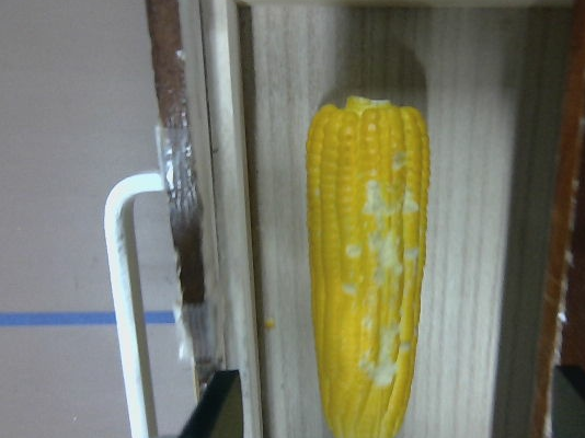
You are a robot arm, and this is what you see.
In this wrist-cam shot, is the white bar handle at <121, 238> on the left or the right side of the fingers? Left
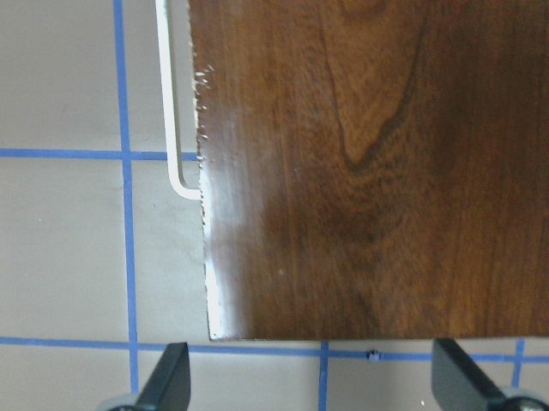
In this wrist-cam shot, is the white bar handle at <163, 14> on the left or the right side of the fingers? Left
